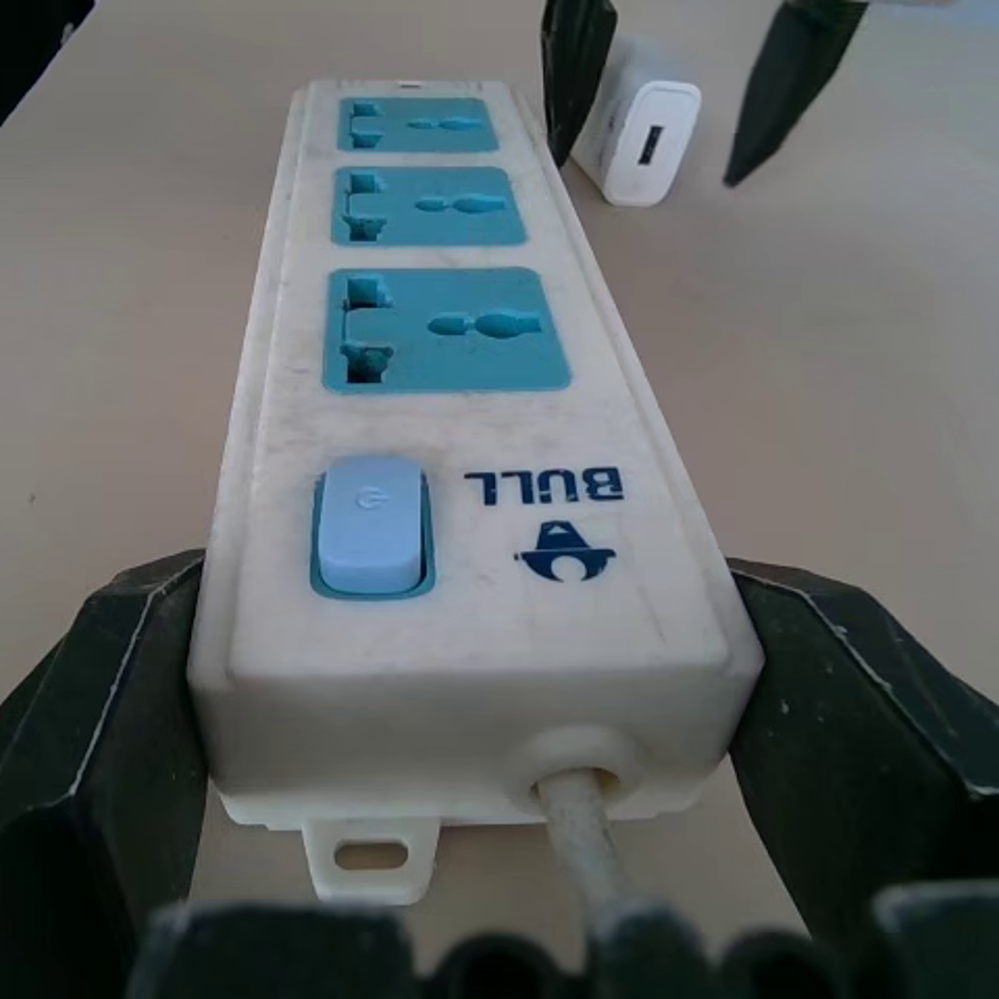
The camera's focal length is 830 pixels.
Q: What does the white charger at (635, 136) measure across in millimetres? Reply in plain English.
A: The true width of the white charger at (635, 136) is 29 mm.
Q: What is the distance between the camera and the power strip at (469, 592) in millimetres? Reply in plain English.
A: The distance from the camera to the power strip at (469, 592) is 80 mm.
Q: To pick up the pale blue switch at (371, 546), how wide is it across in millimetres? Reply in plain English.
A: The width of the pale blue switch at (371, 546) is 10 mm.
